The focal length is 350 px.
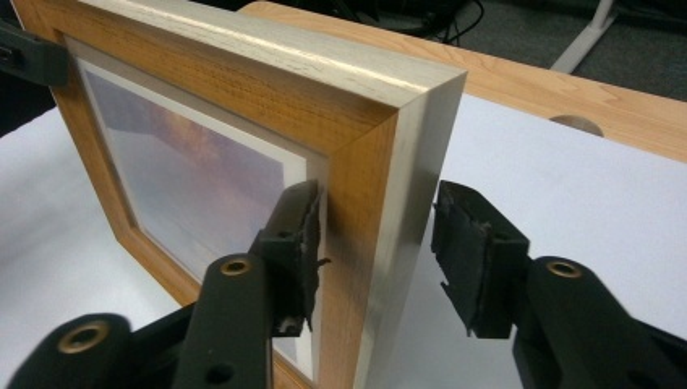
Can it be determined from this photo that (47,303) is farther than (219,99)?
Yes

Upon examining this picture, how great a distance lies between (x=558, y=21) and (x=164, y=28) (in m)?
1.766

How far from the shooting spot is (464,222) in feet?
0.281

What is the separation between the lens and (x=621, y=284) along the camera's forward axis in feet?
0.715

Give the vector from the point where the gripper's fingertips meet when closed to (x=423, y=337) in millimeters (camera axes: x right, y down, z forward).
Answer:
(41, 83, 106)

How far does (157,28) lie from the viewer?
0.414 feet

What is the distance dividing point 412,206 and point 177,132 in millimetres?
135

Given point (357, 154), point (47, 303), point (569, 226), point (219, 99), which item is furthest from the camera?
point (47, 303)

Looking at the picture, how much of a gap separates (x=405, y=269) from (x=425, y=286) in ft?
0.440

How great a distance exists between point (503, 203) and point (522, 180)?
0.092ft

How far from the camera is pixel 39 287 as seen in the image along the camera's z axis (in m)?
0.291

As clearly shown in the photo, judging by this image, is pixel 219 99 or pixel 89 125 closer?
pixel 219 99

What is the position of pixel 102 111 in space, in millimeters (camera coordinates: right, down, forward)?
(-149, -51, 217)

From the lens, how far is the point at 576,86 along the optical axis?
14.20 inches

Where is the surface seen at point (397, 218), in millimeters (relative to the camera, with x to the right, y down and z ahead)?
(13, 6, 86)

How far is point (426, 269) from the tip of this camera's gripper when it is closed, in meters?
0.149

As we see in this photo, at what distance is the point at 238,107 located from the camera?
0.387ft

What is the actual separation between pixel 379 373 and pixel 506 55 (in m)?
1.497

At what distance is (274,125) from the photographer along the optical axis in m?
0.106

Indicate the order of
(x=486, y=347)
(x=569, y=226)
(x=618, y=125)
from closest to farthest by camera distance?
1. (x=486, y=347)
2. (x=569, y=226)
3. (x=618, y=125)

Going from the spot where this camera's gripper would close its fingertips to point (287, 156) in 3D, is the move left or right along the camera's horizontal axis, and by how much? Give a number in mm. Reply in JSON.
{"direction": "left", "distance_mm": 26}

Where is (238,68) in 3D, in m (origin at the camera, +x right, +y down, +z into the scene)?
(-0.030, -0.036, 0.102)

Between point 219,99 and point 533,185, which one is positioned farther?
point 533,185

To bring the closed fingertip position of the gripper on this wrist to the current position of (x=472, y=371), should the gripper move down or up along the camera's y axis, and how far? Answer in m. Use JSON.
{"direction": "down", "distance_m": 0.097}

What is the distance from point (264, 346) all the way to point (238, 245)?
135 mm

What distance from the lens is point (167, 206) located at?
22.3 centimetres

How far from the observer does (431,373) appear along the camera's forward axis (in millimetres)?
206
